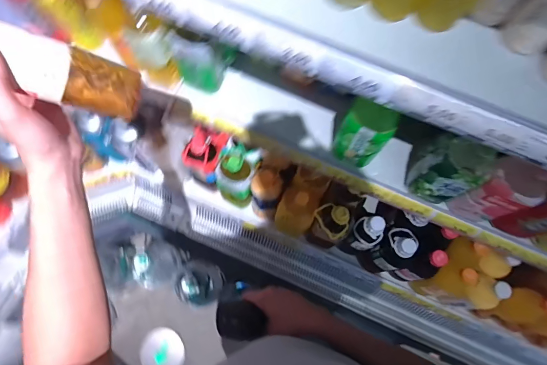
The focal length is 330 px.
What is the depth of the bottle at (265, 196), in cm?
102.9
